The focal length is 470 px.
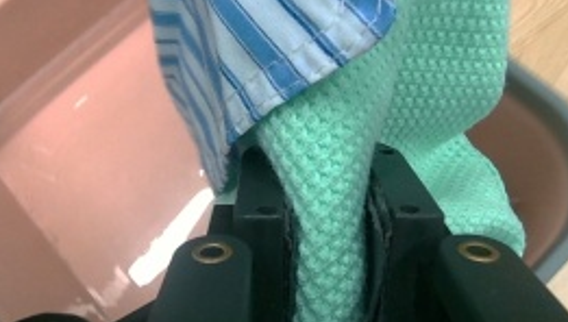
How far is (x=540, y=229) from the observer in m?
0.161

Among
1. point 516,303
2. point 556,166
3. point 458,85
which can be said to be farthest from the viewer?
point 556,166

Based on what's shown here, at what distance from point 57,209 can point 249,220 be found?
0.210 metres

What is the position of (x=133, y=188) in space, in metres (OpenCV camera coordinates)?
(-0.081, 0.015, 0.255)

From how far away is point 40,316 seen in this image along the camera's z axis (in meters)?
0.065

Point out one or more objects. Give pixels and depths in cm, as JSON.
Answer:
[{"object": "green waffle-weave cloth", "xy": [336, 242], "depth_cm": 8.5}, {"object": "blue-and-white striped cloth", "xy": [281, 14], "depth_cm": 8.3}]

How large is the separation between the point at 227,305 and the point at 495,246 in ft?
0.146

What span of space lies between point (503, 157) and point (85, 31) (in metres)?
0.242

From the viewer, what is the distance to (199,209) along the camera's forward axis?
0.247 metres

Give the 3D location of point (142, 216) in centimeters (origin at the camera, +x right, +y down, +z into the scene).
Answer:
(-7.5, 3.0, 24.9)

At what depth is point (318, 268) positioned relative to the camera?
0.084 meters

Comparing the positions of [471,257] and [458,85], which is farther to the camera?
[458,85]

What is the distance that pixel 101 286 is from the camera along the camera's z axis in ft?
0.779

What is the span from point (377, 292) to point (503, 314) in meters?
0.027

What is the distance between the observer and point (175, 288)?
0.219ft

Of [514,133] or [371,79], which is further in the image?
[514,133]

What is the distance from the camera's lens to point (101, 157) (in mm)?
263

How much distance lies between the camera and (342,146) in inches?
3.46
